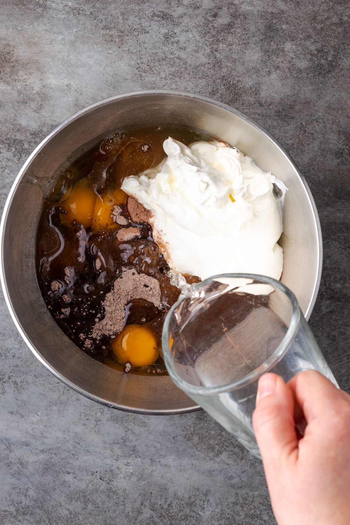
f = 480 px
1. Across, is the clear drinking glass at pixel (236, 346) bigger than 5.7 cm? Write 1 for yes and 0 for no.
1
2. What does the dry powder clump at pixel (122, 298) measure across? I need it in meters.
Roughly 0.040 m.
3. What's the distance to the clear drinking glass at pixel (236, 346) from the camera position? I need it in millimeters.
About 300 mm.
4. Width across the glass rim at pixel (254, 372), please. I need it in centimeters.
I'd estimate 7.6 cm.
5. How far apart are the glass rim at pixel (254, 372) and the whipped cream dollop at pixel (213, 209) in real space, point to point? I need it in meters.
Approximately 0.145 m.
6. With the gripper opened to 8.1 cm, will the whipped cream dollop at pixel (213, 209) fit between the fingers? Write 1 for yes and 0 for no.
0
